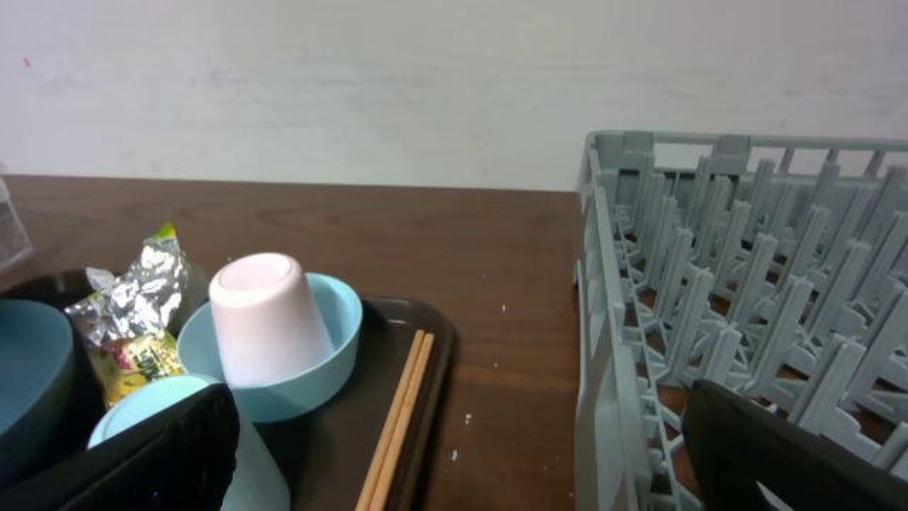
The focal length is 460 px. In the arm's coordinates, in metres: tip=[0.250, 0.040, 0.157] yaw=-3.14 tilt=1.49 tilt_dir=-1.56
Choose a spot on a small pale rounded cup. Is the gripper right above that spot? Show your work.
Small pale rounded cup: pixel (250, 483)
Spot straight below the gripper: below the image
Error right in the image: about -0.101 m
Error up in the image: about 0.070 m
Image right, in the arm's axes = (cos(yaw), sin(yaw)) = (cos(-3.14), sin(-3.14)) = (-1.000, -0.002)
Image up, in the arm's axes = (-sin(yaw), cos(yaw)) = (0.002, -1.000)
Move = error right * image right + error up * image up = -0.101 * (-1.000, -0.002) + 0.070 * (0.002, -1.000) = (0.101, -0.070) m
New position = tip + move = (0.250, 0.040) + (0.101, -0.070) = (0.351, -0.030) m
Length of the move = sqrt(0.101^2 + (-0.070)^2) = 0.123 m
Lined up (within 0.02 m)? 0.123 >= 0.02, so no
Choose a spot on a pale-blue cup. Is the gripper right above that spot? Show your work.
Pale-blue cup: pixel (275, 402)
Spot straight below the gripper: below the image
Error right in the image: about -0.115 m
Error up in the image: about 0.135 m
Image right, in the arm's axes = (cos(yaw), sin(yaw)) = (cos(-3.14), sin(-3.14)) = (-1.000, -0.002)
Image up, in the arm's axes = (-sin(yaw), cos(yaw)) = (0.002, -1.000)
Move = error right * image right + error up * image up = -0.115 * (-1.000, -0.002) + 0.135 * (0.002, -1.000) = (0.115, -0.135) m
New position = tip + move = (0.250, 0.040) + (0.115, -0.135) = (0.365, -0.095) m
Length of the move = sqrt(0.115^2 + (-0.135)^2) = 0.177 m
Lined up (within 0.02 m)? 0.177 >= 0.02, so no
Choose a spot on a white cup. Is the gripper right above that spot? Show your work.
White cup: pixel (270, 324)
Spot straight below the gripper: below the image
Error right in the image: about -0.114 m
Error up in the image: about 0.153 m
Image right, in the arm's axes = (cos(yaw), sin(yaw)) = (cos(-3.14), sin(-3.14)) = (-1.000, -0.002)
Image up, in the arm's axes = (-sin(yaw), cos(yaw)) = (0.002, -1.000)
Move = error right * image right + error up * image up = -0.114 * (-1.000, -0.002) + 0.153 * (0.002, -1.000) = (0.114, -0.153) m
New position = tip + move = (0.250, 0.040) + (0.114, -0.153) = (0.364, -0.113) m
Length of the move = sqrt(0.114^2 + (-0.153)^2) = 0.191 m
Lined up (within 0.02 m)? 0.191 >= 0.02, so no
